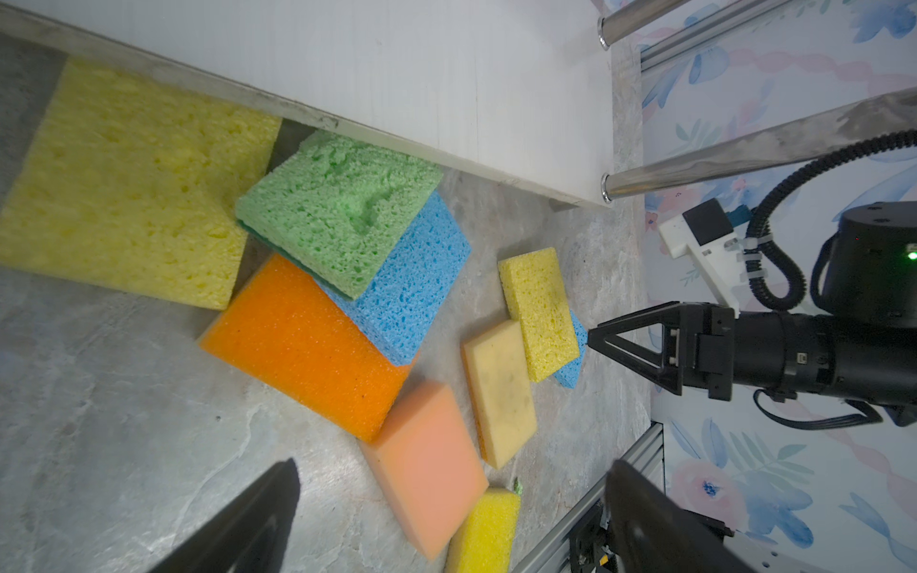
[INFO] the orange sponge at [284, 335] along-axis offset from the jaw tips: 8.9 centimeters
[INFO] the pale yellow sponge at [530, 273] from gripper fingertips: 26.7 centimeters
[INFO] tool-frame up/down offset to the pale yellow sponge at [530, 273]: 4.5 centimeters down
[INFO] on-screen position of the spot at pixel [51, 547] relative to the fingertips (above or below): Below
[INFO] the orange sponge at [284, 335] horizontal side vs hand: Left
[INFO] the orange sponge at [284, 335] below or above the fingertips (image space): Above
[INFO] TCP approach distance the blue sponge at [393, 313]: 11.7 centimeters
